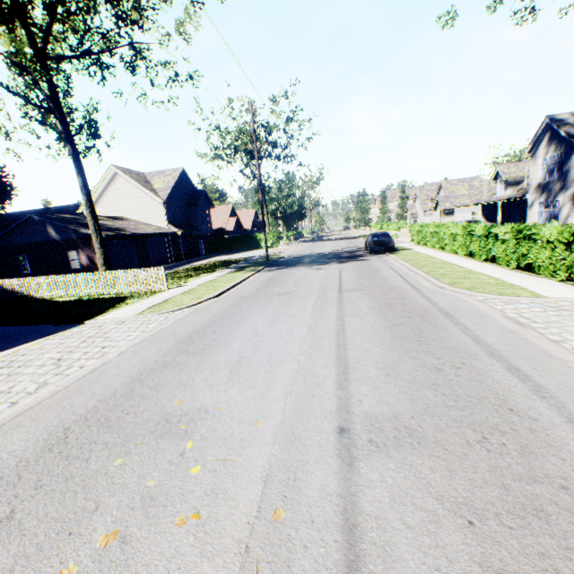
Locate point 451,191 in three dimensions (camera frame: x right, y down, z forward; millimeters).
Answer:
(25285, -14675, 44094)

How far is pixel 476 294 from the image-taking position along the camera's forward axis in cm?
874

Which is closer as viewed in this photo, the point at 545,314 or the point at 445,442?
the point at 445,442

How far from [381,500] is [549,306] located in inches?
292

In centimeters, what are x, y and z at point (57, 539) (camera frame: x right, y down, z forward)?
(-208, 229, 260)

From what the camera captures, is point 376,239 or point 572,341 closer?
point 572,341

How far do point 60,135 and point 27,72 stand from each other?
3.42 m

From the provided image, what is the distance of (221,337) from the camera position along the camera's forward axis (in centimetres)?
733

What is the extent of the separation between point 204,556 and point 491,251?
15.5m

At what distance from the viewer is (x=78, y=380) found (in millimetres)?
5703

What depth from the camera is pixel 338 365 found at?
5312mm

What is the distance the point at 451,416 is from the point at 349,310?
4952 millimetres

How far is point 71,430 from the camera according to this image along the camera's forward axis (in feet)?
13.7

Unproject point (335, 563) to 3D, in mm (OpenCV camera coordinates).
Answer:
(377, 2133, 2213)

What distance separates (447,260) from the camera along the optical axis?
15453 millimetres

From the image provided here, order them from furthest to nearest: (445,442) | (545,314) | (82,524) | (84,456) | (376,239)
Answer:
(376,239)
(545,314)
(84,456)
(445,442)
(82,524)

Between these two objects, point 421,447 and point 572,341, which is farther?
point 572,341

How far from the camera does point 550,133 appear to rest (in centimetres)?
2283

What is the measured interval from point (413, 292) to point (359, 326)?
12.4 feet

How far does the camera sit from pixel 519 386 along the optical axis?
13.7ft

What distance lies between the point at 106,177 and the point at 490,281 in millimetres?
36865

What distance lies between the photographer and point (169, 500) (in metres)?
2.90

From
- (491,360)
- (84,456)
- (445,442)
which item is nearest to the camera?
(445,442)
